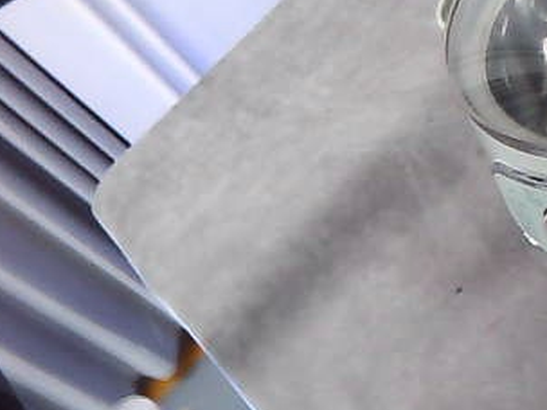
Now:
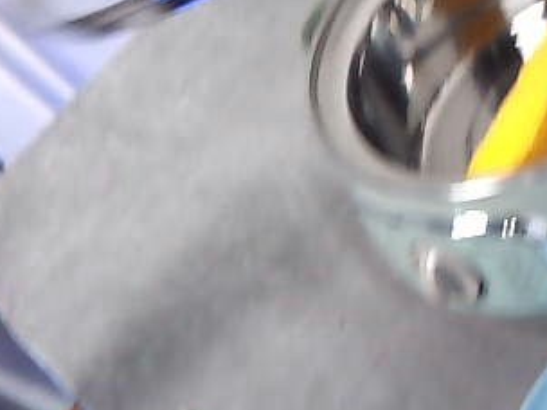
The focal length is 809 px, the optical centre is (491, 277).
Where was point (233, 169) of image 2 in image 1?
[357, 143]
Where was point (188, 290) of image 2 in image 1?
[312, 252]
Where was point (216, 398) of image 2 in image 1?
[337, 352]
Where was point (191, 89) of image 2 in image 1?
[319, 68]
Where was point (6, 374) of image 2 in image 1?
[110, 341]
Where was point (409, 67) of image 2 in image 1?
out of view
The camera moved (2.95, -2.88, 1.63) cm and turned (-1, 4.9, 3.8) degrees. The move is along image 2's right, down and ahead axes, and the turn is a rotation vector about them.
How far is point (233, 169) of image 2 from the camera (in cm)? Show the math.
Same point in image 1: (357, 143)
Lens distortion: small
With the camera's turn undone = (357, 143) rotated by (1, -4.9, -3.8) degrees = (275, 138)
Shift in x = 275 - 233 = 42 px
Pixels from centre = 275 - 491 = -216 px
Depth = (focal length * move right - pixels from centre * move ahead) / shift = (809 * 2.95 - (-216) * 1.63) / 42 = (2386.55 - (-352.08)) / 42 = 2738.63 / 42 = 65.2 cm
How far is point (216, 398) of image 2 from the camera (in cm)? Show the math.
Same point in image 1: (337, 352)
Lens distortion: small
With the camera's turn undone = (337, 352) rotated by (1, -4.9, -3.8) degrees = (269, 352)
Shift in x = 269 - 216 = 53 px
Pixels from centre = 269 - 491 = -222 px
Depth = (focal length * move right - pixels from centre * move ahead) / shift = (809 * 2.95 - (-222) * 1.63) / 53 = (2386.55 - (-361.86)) / 53 = 2748.41 / 53 = 51.9 cm
